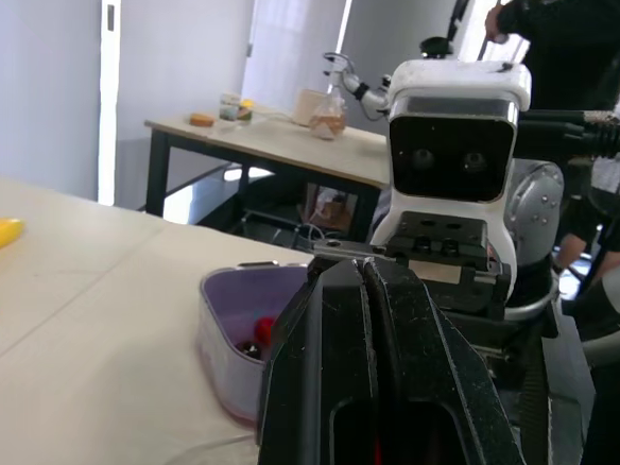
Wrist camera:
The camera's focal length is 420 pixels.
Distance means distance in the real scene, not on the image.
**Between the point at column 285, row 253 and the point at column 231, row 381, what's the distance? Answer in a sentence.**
The distance separating the point at column 285, row 253 and the point at column 231, row 381 is roughly 0.363 m.

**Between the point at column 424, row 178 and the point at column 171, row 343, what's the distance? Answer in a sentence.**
The distance separating the point at column 424, row 178 and the point at column 171, row 343 is roughly 0.329 m.

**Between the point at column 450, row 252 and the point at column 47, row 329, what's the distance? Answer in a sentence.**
The distance separating the point at column 450, row 252 and the point at column 47, row 329 is roughly 0.389 m.

